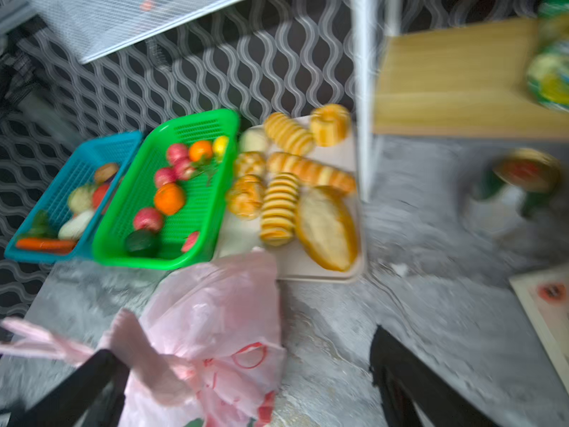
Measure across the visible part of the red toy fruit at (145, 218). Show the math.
True size ≈ 6.0 cm
Endpoints: (135, 217), (163, 221)
Apparent size = √((163 - 135)² + (221 - 217)²) = 28 px
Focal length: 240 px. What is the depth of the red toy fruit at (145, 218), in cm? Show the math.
Depth = focal length × true size / apparent size = 240 × 6.0 / 28 = 51.4 cm
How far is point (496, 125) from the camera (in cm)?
25.1
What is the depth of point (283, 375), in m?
0.339
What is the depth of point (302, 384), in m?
0.327
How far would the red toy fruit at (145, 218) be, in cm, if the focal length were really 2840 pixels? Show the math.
Depth = focal length × true size / apparent size = 2840 × 6.0 / 28 = 608.6 cm
